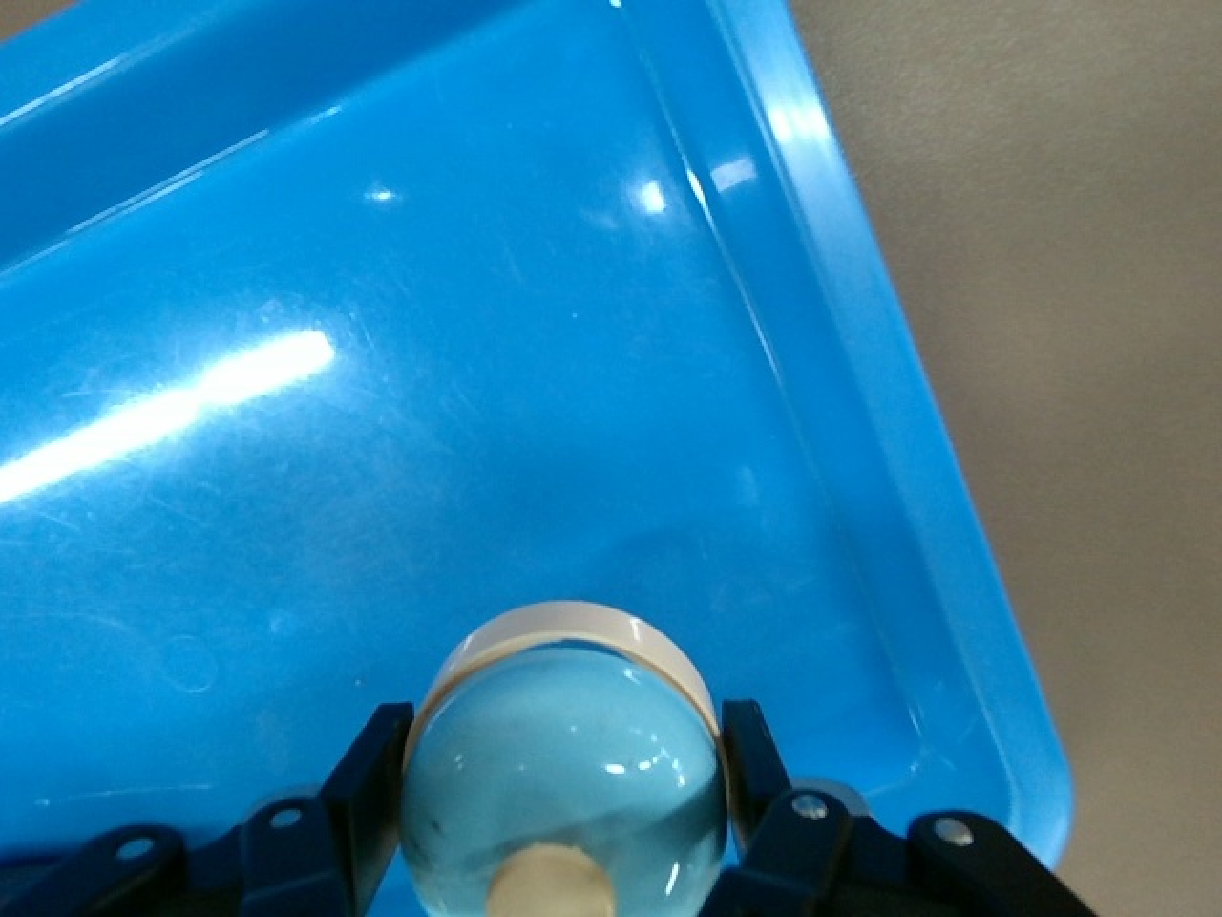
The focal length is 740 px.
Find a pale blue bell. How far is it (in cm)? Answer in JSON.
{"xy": [575, 734], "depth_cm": 11.7}
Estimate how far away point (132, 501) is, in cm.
18.8
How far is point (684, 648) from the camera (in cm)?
19.4
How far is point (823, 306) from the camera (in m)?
0.150
